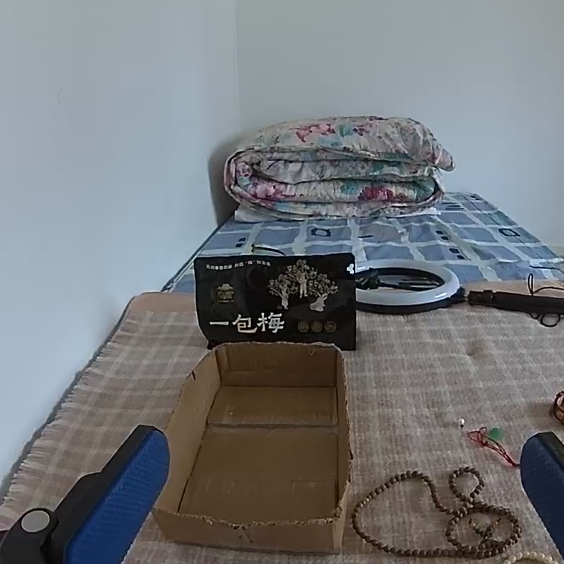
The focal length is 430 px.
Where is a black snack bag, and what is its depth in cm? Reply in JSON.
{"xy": [248, 297], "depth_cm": 61.2}
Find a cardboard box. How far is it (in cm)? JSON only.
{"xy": [256, 431], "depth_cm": 47.0}
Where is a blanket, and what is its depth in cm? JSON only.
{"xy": [367, 166], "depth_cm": 133.1}
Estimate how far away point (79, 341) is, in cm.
59.0
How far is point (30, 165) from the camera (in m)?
0.44
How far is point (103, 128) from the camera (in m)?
0.63
